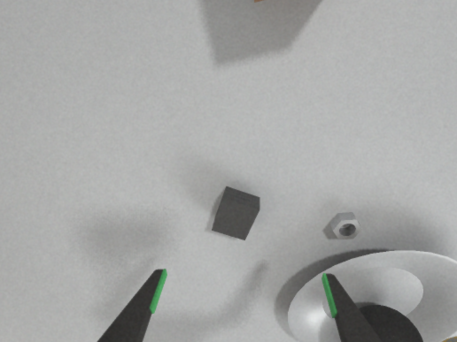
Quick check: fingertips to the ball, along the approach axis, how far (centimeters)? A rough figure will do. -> Around 1 cm
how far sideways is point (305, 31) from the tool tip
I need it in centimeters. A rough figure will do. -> Right by 3 cm
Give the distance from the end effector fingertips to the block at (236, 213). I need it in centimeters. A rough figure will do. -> Around 5 cm
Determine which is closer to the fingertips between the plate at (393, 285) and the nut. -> The nut
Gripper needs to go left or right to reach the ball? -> Right
